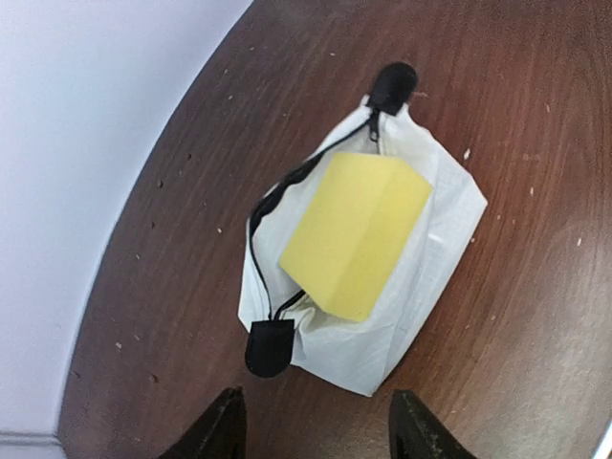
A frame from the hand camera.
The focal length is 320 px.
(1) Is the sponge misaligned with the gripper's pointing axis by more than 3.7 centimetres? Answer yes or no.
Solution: No.
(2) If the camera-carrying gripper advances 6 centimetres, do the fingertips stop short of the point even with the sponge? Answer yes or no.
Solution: Yes.
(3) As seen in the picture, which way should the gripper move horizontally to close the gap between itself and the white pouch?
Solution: Right.
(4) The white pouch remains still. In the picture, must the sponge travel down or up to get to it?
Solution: Down.
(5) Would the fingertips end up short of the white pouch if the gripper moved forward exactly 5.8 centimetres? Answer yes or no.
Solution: Yes.
